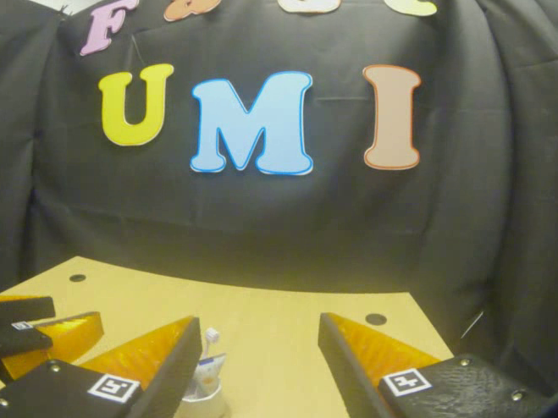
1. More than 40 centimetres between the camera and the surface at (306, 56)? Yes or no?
yes
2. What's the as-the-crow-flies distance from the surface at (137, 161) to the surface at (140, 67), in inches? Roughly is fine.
15 inches
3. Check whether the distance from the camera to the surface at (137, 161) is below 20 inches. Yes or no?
no
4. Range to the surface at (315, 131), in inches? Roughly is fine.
26 inches
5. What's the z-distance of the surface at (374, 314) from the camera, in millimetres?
607 millimetres
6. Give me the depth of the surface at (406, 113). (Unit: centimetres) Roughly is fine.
60 centimetres
